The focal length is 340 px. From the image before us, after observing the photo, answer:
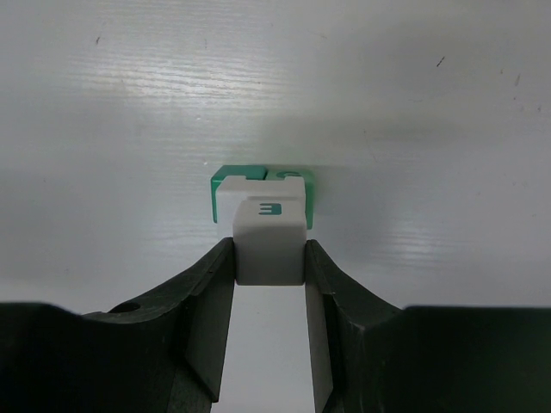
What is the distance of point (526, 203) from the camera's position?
0.723 ft

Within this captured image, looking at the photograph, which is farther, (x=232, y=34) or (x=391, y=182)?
(x=391, y=182)

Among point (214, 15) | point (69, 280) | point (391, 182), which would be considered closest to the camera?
point (214, 15)

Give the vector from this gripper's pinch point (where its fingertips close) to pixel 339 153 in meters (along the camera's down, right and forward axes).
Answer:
(-0.051, 0.042, 0.066)

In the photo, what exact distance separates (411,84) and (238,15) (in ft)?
0.356

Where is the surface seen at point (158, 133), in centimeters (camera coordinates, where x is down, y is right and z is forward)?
(-4.5, -8.0, 21.7)

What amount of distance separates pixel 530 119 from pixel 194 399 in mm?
232

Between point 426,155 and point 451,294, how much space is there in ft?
0.355

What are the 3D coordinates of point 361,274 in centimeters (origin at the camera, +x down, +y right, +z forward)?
(5.1, 5.6, 24.5)

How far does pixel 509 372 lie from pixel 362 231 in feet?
0.676

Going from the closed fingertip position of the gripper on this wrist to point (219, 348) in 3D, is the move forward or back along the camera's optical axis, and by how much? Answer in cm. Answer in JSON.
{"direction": "back", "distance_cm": 4.3}

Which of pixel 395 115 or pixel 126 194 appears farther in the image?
pixel 126 194

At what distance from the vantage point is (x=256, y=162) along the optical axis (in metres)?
0.220

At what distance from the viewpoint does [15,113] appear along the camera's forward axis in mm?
217

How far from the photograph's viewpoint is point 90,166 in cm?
22.7

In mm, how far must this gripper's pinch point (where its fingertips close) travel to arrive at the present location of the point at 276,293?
115

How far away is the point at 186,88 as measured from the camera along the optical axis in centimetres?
20.7

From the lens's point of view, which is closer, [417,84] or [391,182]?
[417,84]

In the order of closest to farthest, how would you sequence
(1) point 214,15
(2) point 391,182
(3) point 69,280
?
(1) point 214,15
(2) point 391,182
(3) point 69,280

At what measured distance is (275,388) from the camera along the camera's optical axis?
0.940 ft

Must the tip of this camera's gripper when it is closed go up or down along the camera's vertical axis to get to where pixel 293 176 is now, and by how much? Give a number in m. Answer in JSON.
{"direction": "up", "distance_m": 0.035}

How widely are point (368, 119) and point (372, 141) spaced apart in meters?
0.014

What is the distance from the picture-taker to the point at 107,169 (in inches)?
8.95

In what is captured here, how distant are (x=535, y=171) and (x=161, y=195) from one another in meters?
0.246

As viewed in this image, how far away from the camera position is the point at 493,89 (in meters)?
0.198

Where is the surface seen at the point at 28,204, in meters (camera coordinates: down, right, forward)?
(0.000, -0.182, 0.239)

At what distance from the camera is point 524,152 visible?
0.209 meters
